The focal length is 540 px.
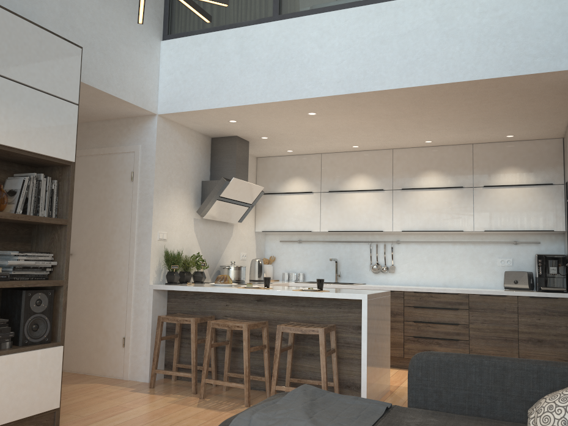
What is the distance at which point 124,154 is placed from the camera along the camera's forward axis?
5071mm

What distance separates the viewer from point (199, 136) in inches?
221

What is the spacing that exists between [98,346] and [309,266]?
9.12 feet

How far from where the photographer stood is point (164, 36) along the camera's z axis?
5050mm

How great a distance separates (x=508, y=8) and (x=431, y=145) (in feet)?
7.35

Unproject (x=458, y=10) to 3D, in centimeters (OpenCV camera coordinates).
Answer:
(128, -149, 398)

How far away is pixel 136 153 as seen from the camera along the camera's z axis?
5.01m

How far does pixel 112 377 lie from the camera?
4.88m

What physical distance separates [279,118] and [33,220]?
2475 mm

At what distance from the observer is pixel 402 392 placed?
4606 millimetres

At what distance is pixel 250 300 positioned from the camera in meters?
4.66

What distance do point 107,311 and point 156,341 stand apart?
0.72 meters

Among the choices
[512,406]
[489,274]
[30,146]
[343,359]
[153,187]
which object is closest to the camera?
[512,406]

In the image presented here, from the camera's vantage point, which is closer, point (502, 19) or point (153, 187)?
point (502, 19)

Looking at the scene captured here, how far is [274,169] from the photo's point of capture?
6.75m

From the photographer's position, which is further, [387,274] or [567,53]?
[387,274]

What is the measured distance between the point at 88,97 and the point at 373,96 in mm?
2338

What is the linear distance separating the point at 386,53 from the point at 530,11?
39.9 inches

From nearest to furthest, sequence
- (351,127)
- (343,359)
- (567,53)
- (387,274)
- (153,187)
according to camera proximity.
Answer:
(567,53) < (343,359) < (153,187) < (351,127) < (387,274)

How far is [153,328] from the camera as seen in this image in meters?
4.80

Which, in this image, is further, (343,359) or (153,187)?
(153,187)

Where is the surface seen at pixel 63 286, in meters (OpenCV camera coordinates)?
(-1.42, 0.48, 3.49)

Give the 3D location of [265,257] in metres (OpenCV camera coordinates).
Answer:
(-0.25, 0.58, 7.04)
